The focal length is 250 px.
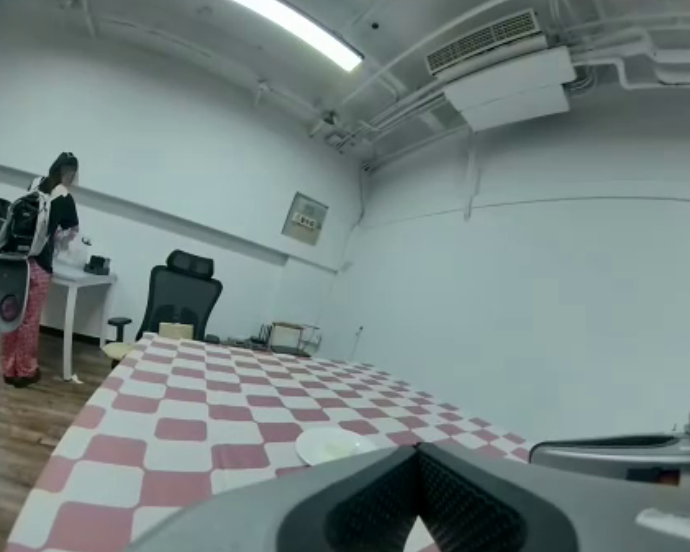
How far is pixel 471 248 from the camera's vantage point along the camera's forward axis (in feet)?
5.956

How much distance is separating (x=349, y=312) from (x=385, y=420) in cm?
231.5

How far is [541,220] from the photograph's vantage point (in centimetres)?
139.7

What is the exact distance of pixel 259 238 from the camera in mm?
2901

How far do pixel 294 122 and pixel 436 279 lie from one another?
2.606 metres

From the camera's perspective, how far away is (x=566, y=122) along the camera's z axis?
4.665 feet

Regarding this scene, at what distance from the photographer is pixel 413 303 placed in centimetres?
211.7

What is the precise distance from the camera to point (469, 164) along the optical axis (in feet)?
6.664

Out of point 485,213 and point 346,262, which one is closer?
point 485,213

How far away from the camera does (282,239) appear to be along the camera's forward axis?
119.11 inches

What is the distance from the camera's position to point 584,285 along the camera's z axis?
1039mm

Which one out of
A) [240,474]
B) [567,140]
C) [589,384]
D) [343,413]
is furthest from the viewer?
[567,140]

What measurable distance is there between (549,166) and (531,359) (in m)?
1.479

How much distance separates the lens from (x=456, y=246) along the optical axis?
6.370ft

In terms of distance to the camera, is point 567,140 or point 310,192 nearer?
point 567,140

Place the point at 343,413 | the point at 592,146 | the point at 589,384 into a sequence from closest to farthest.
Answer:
the point at 343,413 < the point at 589,384 < the point at 592,146

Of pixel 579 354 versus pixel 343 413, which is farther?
pixel 579 354

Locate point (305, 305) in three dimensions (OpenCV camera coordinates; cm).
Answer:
(-50.3, 36.4, 319.2)

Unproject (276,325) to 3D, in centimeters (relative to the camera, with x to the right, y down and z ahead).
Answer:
(-76.5, 51.8, 272.5)

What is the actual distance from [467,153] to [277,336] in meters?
2.740

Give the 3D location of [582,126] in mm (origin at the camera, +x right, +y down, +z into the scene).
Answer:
(1706, -1303, 1292)

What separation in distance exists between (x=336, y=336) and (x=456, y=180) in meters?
2.136

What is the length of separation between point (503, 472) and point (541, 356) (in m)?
1.589
